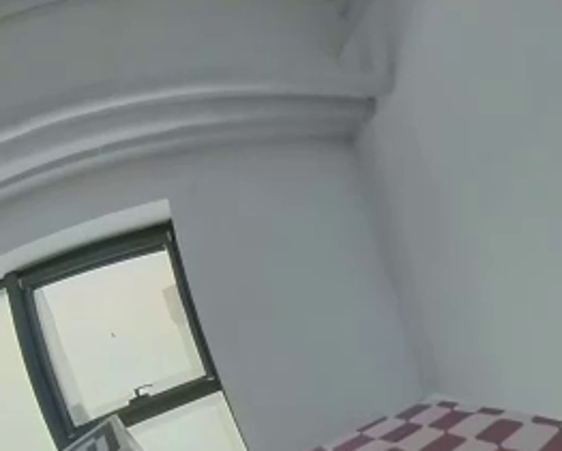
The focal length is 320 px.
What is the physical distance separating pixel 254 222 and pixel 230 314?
0.466m

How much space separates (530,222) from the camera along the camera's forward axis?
894 mm

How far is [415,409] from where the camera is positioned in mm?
644

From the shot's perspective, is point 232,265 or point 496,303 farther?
point 232,265

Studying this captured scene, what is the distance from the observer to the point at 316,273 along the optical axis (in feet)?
5.588

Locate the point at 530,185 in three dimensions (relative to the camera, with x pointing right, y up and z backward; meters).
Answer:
(0.773, 0.194, -0.894)

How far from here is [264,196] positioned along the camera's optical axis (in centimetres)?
179.2

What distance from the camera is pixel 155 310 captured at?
5.962 ft

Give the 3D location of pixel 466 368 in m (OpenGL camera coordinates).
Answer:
(0.836, -0.625, -1.226)

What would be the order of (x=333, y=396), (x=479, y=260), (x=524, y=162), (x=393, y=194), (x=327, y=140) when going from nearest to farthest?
(x=524, y=162) < (x=479, y=260) < (x=333, y=396) < (x=393, y=194) < (x=327, y=140)

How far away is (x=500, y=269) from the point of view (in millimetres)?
1027

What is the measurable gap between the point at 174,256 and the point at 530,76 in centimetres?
177.3

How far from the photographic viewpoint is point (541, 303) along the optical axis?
84.7 centimetres

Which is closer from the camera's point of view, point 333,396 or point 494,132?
point 494,132

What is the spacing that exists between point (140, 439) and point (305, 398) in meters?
0.958

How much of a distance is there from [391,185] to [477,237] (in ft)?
1.987

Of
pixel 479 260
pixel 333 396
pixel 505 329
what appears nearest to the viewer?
pixel 505 329

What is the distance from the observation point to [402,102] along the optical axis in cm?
152.1

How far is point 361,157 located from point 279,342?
1.101m

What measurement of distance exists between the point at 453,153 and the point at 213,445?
189.2cm

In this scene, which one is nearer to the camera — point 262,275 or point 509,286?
point 509,286

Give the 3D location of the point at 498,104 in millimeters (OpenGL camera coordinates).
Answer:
(686, 477, -1003)

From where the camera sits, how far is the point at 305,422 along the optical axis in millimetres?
1428
